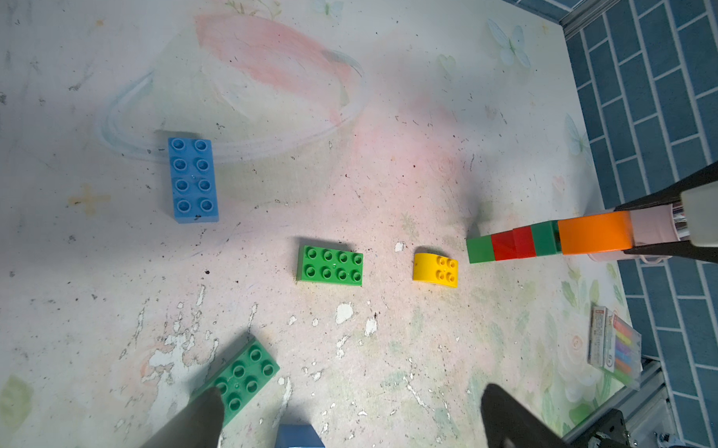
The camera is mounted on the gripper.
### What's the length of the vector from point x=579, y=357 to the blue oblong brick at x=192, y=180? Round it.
Roughly 61 cm.

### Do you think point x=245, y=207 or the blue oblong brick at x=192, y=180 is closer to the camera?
The blue oblong brick at x=192, y=180.

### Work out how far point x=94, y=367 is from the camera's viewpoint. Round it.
Roughly 18 cm.

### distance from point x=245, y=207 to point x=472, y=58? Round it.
Roughly 43 cm.

